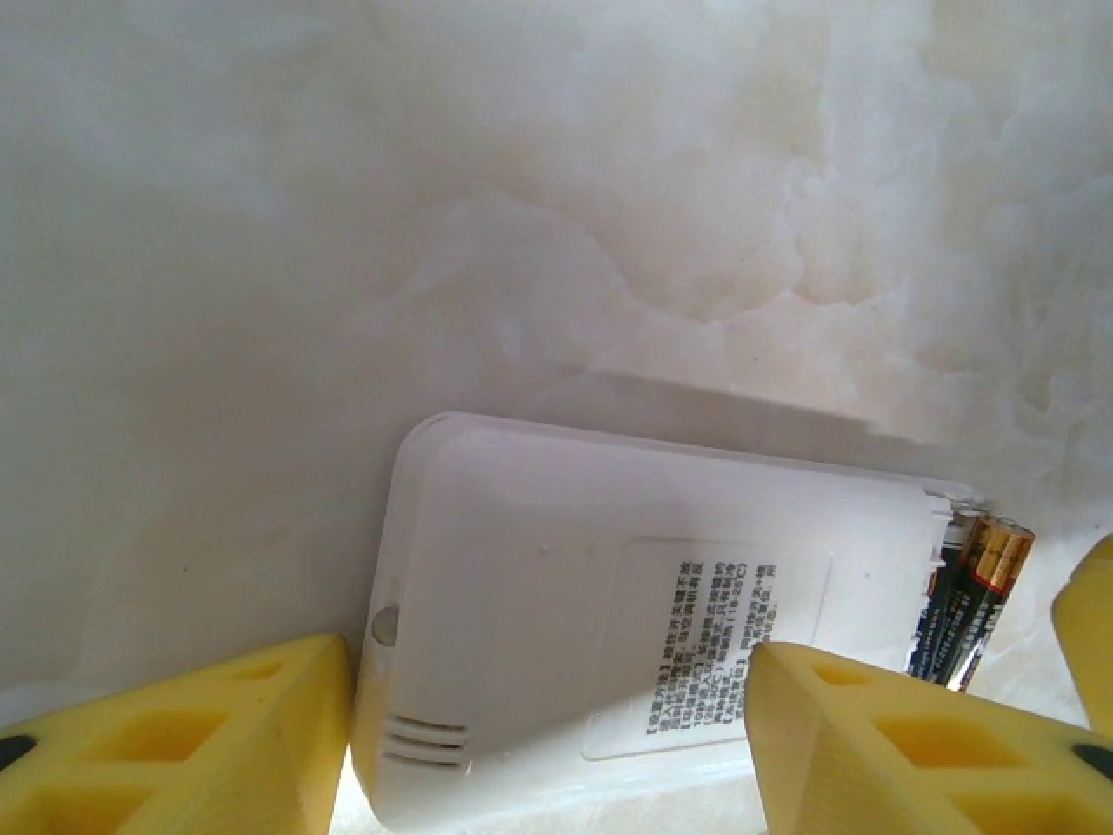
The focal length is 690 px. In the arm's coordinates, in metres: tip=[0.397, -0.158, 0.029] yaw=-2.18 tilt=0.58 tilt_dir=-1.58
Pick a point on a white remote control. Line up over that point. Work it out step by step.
White remote control: at (574, 609)
Where the gripper would land: (550, 673)
Offset right in the picture ≈ 0.001 m
Offset up in the picture ≈ 0.011 m
Picture right, in the arm's axes = (cos(yaw), sin(yaw)) = (cos(-2.18), sin(-2.18)) = (-0.572, -0.820)
Picture up, in the arm's axes = (-sin(yaw), cos(yaw)) = (0.820, -0.572)
Move = offset right × picture right + offset up × picture up = 0.001 × (-0.572, -0.820) + 0.011 × (0.820, -0.572) = (0.008, -0.007) m
New position = tip + move = (0.397, -0.158) + (0.008, -0.007) = (0.405, -0.165) m
Distance to move = √(0.008² + (-0.007)²) = 0.011 m
Lined up before the move (within 0.02 m)? 0.011 < 0.02, so yes
